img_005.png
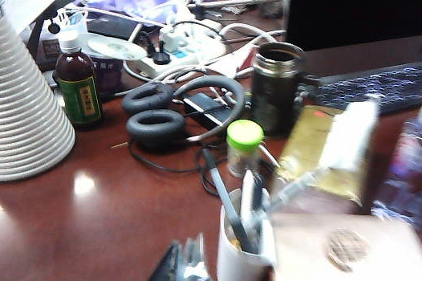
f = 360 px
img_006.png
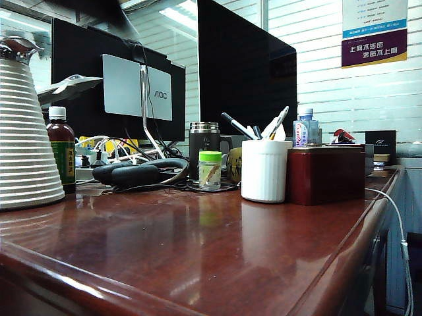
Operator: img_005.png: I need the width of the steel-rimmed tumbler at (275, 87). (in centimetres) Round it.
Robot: 7 cm.
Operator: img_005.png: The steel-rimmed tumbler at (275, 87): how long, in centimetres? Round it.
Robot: 16 cm.
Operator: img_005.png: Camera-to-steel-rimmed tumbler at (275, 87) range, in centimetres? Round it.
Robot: 59 cm.
